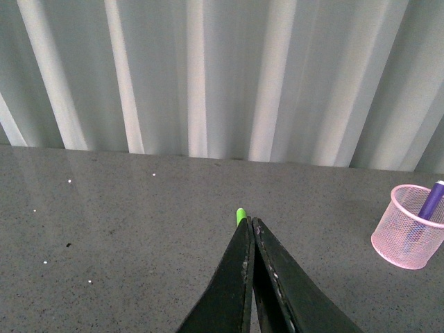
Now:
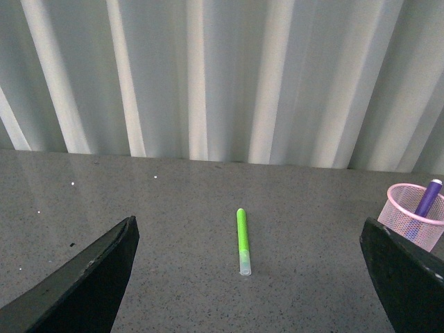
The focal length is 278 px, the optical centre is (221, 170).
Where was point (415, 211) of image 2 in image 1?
[419, 213]
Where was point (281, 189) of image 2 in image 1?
[281, 188]
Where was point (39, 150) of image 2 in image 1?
[36, 146]
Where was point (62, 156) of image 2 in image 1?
[58, 152]
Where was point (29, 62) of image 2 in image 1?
[24, 56]
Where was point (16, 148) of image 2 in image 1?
[12, 144]
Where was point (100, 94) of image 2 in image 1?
[98, 89]
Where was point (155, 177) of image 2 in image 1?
[154, 174]
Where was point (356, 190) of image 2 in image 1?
[357, 189]
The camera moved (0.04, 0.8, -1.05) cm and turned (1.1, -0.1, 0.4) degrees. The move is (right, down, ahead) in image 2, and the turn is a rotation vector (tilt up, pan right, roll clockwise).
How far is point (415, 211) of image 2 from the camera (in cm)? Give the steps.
Match in image 1: (419, 213)
Lens distortion: small
Without the rotation = (419, 213) rotated by (-1.1, 0.1, -0.4) degrees = (421, 217)
Disparity in x = 421 − 415 = 6 px, too small to triangulate
Depth by eye ≈ 43.4 cm
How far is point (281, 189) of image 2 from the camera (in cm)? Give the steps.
Match in image 1: (281, 188)
Lens distortion: small
Without the rotation = (281, 188) rotated by (-1.1, 0.1, -0.4) degrees = (282, 193)
Disparity in y = 193 − 189 = 4 px, too small to triangulate
Depth by eye ≈ 58.9 cm
